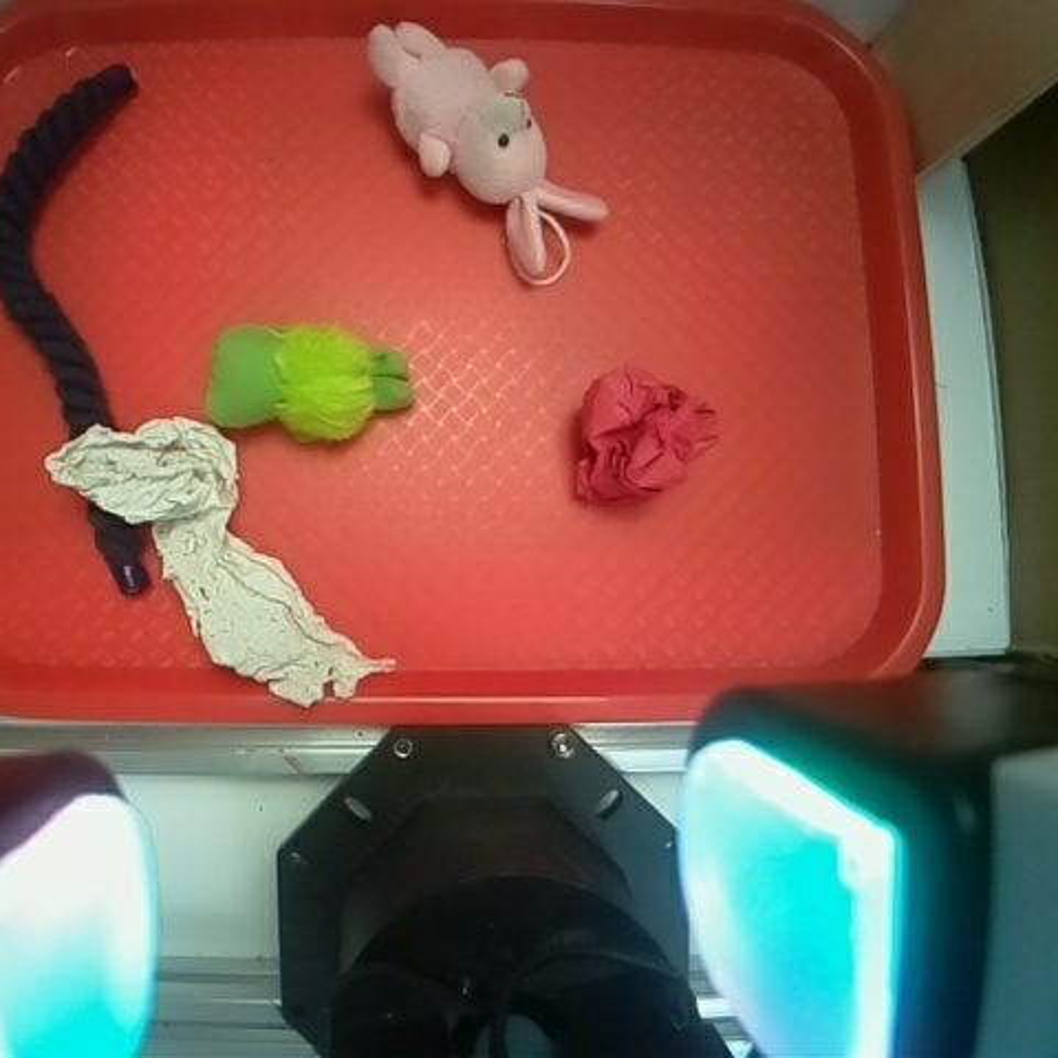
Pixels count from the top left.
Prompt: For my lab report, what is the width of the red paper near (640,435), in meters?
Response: 0.048 m

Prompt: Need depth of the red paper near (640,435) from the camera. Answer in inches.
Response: 10.1 in

